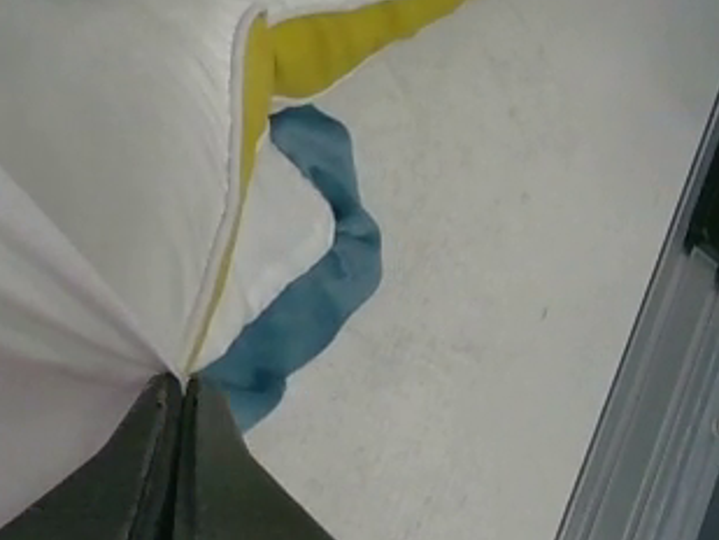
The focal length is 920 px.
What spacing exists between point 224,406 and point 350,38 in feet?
0.93

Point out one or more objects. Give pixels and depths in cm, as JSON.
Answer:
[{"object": "table", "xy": [487, 352], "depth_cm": 44.2}]

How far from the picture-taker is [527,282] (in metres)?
0.46

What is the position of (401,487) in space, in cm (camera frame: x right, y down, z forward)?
(1.8, 9.7, 41.1)

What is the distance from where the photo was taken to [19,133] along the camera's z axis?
0.29 m

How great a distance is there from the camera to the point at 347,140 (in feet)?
1.32

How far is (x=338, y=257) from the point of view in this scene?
387mm

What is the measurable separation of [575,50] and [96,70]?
272 millimetres

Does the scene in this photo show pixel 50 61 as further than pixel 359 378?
No

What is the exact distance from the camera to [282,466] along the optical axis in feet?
1.23

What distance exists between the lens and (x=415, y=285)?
1.381ft

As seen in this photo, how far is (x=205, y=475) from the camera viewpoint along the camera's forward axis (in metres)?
0.10

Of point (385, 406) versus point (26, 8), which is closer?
point (26, 8)

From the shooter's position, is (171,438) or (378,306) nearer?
(171,438)

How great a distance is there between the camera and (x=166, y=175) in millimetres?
297

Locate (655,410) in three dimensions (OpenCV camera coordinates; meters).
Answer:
(0.153, 0.074, 0.502)

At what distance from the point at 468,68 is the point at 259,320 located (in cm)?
16.9

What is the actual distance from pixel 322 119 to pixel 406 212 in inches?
2.34
